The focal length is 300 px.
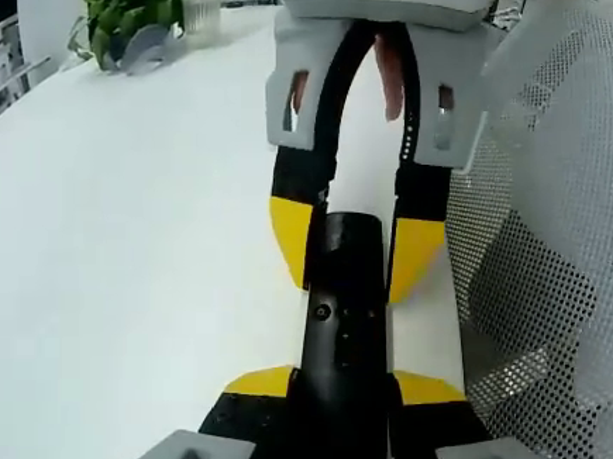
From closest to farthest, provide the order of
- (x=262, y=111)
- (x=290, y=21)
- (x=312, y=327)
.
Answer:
(x=290, y=21) < (x=312, y=327) < (x=262, y=111)

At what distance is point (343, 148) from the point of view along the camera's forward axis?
0.25 meters

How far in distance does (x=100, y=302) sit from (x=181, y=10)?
1.978ft

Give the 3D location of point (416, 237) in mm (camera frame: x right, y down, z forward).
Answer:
(50, 4, 129)

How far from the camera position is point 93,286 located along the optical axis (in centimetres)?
15.7

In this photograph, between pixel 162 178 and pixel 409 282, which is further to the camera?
pixel 162 178

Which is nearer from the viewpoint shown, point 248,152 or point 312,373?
point 312,373

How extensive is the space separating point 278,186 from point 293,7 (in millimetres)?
80

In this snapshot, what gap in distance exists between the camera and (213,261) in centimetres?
17.3

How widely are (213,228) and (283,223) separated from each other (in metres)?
0.07

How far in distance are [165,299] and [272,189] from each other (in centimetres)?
9.0

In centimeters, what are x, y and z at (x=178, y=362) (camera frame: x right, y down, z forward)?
(-6.7, 6.7, 13.2)

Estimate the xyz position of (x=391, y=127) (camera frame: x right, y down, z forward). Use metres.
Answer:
(0.084, -0.104, 0.279)

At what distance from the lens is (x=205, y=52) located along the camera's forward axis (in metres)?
0.49

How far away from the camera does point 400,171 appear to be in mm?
121

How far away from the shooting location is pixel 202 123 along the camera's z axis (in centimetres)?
28.7

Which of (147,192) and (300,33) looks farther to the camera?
(147,192)

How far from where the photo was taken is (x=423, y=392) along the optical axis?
8.3 cm

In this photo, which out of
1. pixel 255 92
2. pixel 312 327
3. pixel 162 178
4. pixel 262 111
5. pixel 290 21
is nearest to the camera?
pixel 290 21

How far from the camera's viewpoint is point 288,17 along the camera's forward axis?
10.4cm

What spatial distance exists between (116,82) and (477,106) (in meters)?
0.58

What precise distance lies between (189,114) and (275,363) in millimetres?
282

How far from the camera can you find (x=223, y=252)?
178 mm
